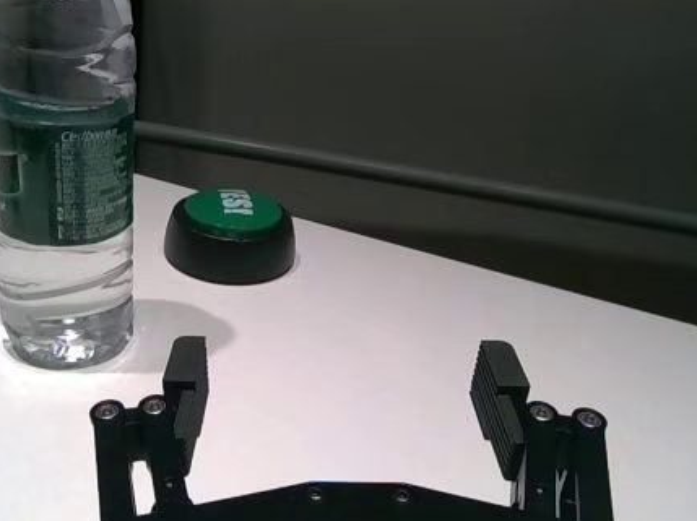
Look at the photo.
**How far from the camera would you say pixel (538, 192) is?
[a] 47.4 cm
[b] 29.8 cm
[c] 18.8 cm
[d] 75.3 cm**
[d] 75.3 cm

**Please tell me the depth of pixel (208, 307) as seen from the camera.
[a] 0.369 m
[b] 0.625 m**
[a] 0.369 m

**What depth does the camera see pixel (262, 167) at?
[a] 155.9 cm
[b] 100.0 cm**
[b] 100.0 cm

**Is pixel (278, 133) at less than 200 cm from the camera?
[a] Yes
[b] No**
[a] Yes

